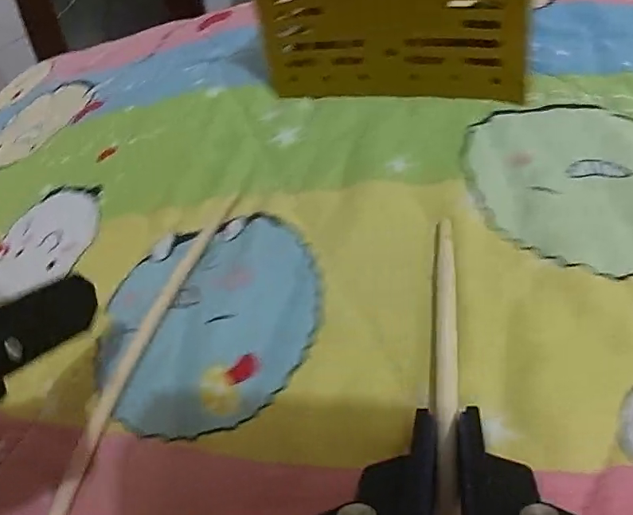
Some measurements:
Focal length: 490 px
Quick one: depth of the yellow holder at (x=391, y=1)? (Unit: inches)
Estimated at 8.9 inches.

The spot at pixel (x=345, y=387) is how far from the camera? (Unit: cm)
The spot at pixel (x=345, y=387) sits about 14.1 centimeters away.

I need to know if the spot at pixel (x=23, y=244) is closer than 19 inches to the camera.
yes

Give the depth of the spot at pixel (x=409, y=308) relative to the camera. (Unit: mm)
154 millimeters from the camera.

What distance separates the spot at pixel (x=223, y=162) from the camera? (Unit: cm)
I'd estimate 25.0 centimeters.

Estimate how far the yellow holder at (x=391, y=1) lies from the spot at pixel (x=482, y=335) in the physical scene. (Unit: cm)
Somewhere around 17.8 centimeters.

